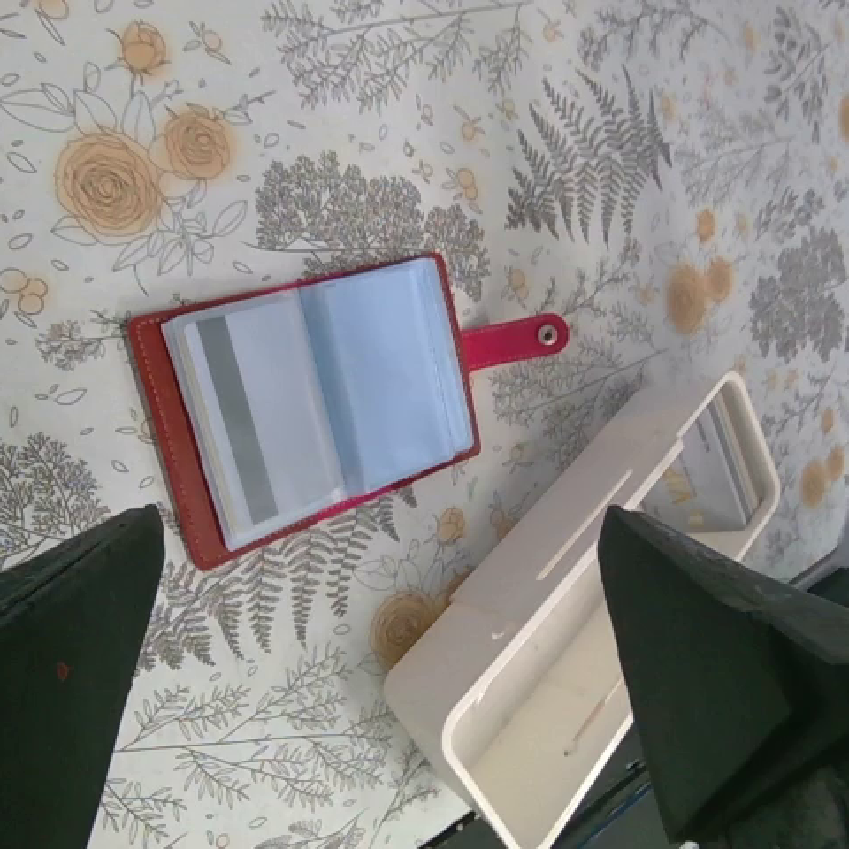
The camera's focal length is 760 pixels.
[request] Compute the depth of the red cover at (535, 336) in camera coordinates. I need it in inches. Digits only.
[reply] 15.1
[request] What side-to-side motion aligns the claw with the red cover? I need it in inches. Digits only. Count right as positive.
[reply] 2.8
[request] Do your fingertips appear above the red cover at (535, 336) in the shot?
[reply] no
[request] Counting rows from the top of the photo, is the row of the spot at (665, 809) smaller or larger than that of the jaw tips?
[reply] larger
